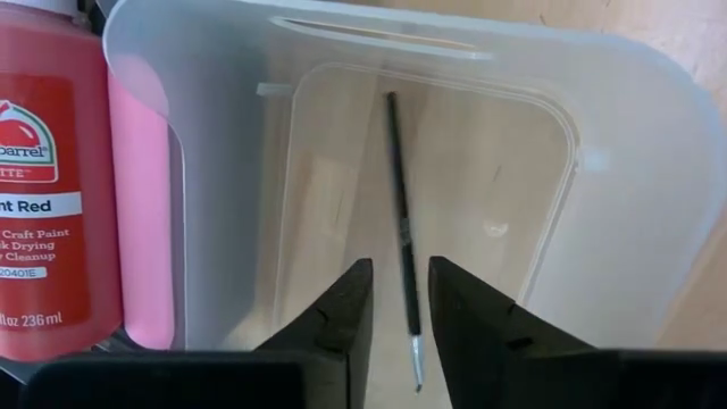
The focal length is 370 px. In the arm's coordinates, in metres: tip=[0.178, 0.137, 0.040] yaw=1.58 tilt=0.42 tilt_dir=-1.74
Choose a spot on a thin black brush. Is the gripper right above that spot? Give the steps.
Thin black brush: pixel (400, 198)
Where the gripper would land: (441, 221)
Error right in the picture ≈ -0.018 m
Error up in the picture ≈ 0.008 m
Picture right, in the arm's axes = (cos(yaw), sin(yaw)) = (cos(1.58), sin(1.58)) = (-0.009, 1.000)
Picture up, in the arm's axes = (-sin(yaw), cos(yaw)) = (-1.000, -0.009)
Move = error right × picture right + error up × picture up = -0.018 × (-0.009, 1.000) + 0.008 × (-1.000, -0.009) = (-0.008, -0.018) m
New position = tip + move = (0.178, 0.137) + (-0.008, -0.018) = (0.170, 0.119) m
Distance to move = √((-0.008)² + (-0.018)²) = 0.01970 m
Lined up (within 0.02 m)? 0.01970 < 0.02, so yes
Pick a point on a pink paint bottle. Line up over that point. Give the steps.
Pink paint bottle: pixel (57, 194)
Where the gripper would land: (441, 221)
Error right in the picture ≈ -0.131 m
Error up in the picture ≈ 0.015 m
Picture right, in the arm's axes = (cos(yaw), sin(yaw)) = (cos(1.58), sin(1.58)) = (-0.009, 1.000)
Picture up, in the arm's axes = (-sin(yaw), cos(yaw)) = (-1.000, -0.009)
Move = error right × picture right + error up × picture up = -0.131 × (-0.009, 1.000) + 0.015 × (-1.000, -0.009) = (-0.014, -0.131) m
New position = tip + move = (0.178, 0.137) + (-0.014, -0.131) = (0.164, 0.006) m
Distance to move = √((-0.014)² + (-0.131)²) = 0.132 m
Already lined up (within 0.02 m)? 0.132 ≥ 0.02, so no
